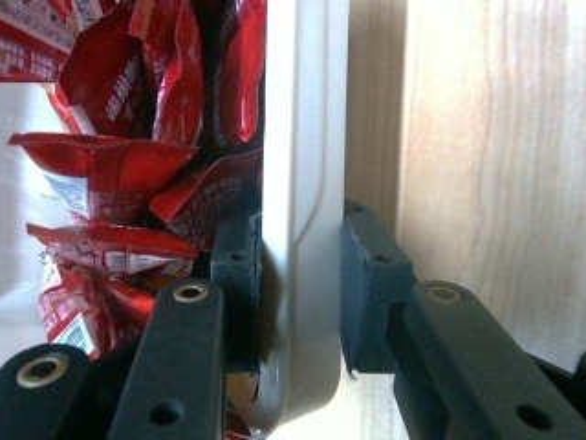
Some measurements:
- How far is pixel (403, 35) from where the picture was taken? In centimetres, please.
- 12.0 cm
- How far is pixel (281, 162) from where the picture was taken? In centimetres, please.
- 8.2 cm
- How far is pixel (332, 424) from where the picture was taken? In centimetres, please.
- 14.0 cm
